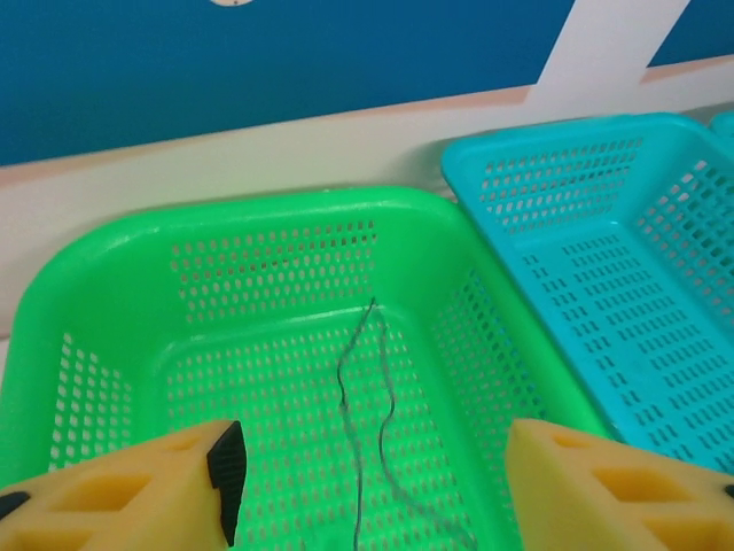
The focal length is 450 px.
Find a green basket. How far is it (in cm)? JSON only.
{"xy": [179, 318], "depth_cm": 30.1}
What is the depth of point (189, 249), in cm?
27.0
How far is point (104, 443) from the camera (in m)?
0.236
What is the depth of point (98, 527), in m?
0.059
